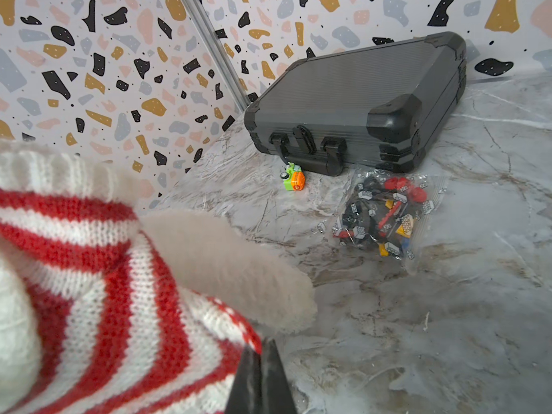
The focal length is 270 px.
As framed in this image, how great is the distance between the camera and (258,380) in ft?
0.24

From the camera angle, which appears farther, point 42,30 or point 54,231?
point 42,30

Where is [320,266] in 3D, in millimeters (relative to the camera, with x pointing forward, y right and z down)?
(360, 56, 72)

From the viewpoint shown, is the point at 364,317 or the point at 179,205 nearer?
the point at 364,317

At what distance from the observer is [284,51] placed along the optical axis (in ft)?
2.22

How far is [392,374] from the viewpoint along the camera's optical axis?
0.26m

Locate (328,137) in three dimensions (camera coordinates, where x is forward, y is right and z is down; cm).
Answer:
(41.8, 8.0, -10.1)

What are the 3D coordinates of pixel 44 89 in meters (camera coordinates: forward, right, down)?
(0.537, -0.493, -0.234)

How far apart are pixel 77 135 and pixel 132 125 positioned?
125 millimetres

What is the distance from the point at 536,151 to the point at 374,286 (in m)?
0.25

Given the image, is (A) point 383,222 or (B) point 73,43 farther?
(B) point 73,43

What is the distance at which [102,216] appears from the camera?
0.09 m

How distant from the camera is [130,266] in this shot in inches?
3.67

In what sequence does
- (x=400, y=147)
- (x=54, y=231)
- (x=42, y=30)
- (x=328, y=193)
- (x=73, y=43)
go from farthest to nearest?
(x=73, y=43)
(x=42, y=30)
(x=328, y=193)
(x=400, y=147)
(x=54, y=231)

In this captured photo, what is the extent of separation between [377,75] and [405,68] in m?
0.04

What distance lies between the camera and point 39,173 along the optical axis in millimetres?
81

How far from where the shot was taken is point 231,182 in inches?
23.31

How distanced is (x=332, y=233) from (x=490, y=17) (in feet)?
1.33

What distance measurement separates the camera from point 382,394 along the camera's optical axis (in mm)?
250

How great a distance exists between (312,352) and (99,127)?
649 mm

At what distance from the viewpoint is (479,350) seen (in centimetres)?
24.3

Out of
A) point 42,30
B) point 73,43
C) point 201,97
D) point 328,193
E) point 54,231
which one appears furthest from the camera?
point 201,97

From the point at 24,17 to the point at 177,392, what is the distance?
2.430ft
